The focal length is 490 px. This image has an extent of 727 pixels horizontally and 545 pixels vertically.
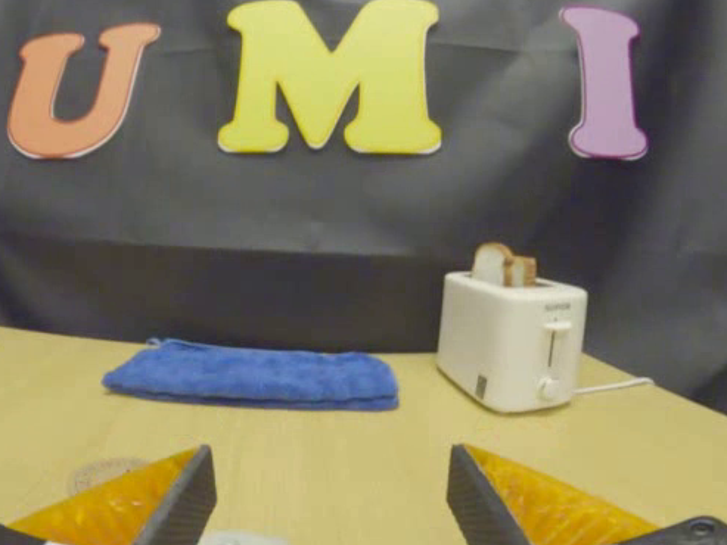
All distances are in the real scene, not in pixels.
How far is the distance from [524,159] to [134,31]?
2.465 ft

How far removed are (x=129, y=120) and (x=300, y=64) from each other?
31.6 centimetres

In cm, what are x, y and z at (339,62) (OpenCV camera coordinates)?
(-3.6, -39.2, 70.7)

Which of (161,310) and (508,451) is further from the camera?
(161,310)

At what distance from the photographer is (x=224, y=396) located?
52.4cm

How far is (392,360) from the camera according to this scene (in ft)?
2.407

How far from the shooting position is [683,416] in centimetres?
46.4

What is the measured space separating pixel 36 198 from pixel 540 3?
0.995 metres

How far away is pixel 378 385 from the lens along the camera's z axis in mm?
555

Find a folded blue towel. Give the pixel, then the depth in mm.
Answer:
(254, 374), 560 mm

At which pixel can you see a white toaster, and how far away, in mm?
(512, 338), 507 mm

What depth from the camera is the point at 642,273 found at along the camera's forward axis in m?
0.713

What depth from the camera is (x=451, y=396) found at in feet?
1.926

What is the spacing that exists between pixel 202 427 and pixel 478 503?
0.408m

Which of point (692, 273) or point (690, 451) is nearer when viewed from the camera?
point (690, 451)

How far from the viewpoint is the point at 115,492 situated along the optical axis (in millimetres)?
105

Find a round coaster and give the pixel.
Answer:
[106,473]

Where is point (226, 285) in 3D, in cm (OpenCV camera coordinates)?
(-21.6, 2.4, 72.1)

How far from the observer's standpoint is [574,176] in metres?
0.696

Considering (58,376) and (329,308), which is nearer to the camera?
(58,376)
